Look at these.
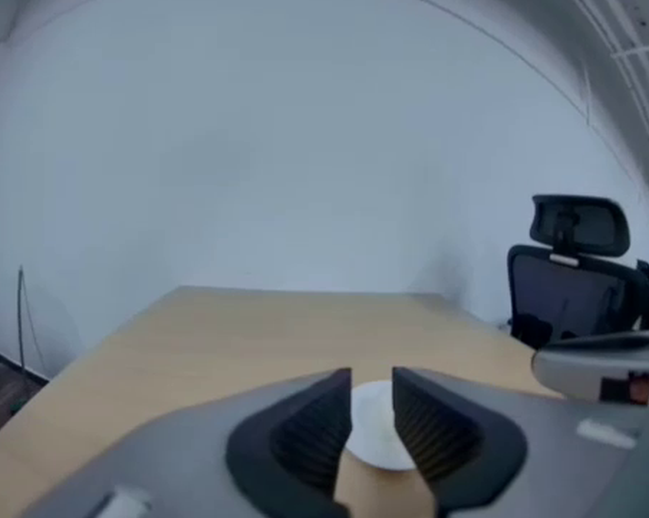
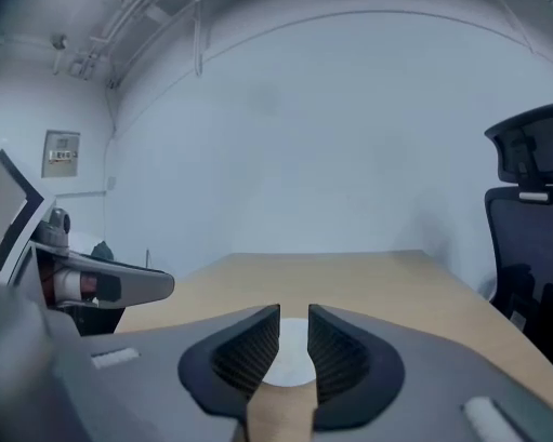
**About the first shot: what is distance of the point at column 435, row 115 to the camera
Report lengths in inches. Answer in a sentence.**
The distance from the camera to the point at column 435, row 115 is 28.3 inches.

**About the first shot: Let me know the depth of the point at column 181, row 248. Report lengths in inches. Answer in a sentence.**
The point at column 181, row 248 has a depth from the camera of 27.3 inches.

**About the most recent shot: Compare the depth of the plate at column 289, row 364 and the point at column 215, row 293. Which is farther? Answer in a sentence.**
Of the plate at column 289, row 364 and the point at column 215, row 293, the camera is farther from the point at column 215, row 293.

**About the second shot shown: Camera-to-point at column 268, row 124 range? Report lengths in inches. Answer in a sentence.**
The z-distance from the camera to the point at column 268, row 124 is 31.3 inches.

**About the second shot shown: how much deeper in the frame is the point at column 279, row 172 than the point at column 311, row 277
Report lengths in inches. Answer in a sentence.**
From the camera, the point at column 279, row 172 is more distant than the point at column 311, row 277 by 11.0 inches.

